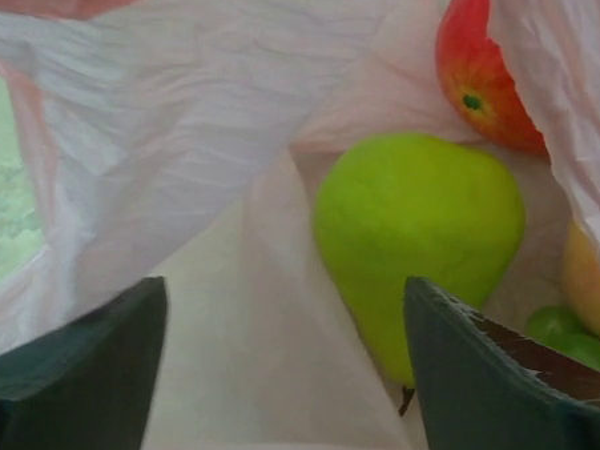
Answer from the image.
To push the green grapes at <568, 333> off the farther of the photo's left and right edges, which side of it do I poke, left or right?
Right
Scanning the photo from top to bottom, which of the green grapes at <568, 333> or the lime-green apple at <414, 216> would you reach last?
The green grapes
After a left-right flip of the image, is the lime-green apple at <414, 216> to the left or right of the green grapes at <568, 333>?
Right
